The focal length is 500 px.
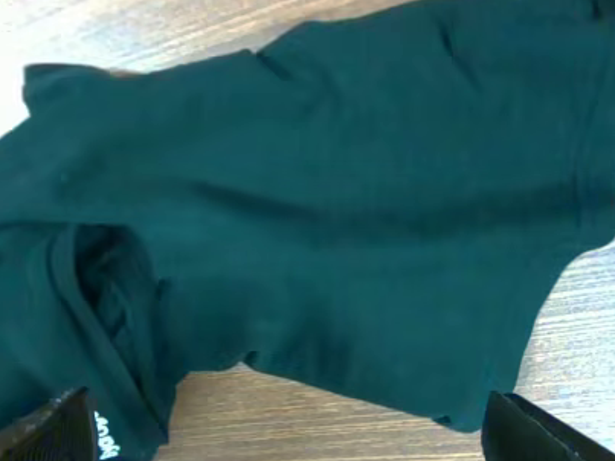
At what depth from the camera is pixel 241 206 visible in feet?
0.836

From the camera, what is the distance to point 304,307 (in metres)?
0.262

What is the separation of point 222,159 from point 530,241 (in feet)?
0.520

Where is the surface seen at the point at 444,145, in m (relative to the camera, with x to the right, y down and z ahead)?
(0.069, -0.042, 0.249)

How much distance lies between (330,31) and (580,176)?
0.461ft

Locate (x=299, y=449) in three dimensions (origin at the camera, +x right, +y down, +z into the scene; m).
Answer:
(-0.004, 0.129, 0.291)

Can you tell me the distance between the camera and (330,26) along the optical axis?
9.92 inches

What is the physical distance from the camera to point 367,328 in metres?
0.259

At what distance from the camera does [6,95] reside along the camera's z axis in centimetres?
32.1

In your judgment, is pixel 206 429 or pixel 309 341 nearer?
pixel 309 341

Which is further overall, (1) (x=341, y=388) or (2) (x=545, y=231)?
(1) (x=341, y=388)

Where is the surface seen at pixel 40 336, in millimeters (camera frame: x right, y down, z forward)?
(-133, 53, 242)

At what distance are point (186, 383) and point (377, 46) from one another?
22.4 centimetres

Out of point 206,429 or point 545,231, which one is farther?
point 206,429

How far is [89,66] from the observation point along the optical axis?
302mm

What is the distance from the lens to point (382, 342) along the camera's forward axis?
0.258 metres

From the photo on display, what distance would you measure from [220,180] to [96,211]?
0.208 feet

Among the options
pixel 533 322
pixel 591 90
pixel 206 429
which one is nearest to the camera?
pixel 591 90

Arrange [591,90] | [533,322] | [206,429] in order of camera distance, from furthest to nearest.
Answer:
[206,429] > [533,322] > [591,90]

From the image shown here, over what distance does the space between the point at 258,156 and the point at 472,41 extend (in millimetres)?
119

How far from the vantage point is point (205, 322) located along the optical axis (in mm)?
263

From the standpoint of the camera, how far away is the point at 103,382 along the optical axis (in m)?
0.246

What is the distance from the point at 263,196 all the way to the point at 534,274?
142 mm
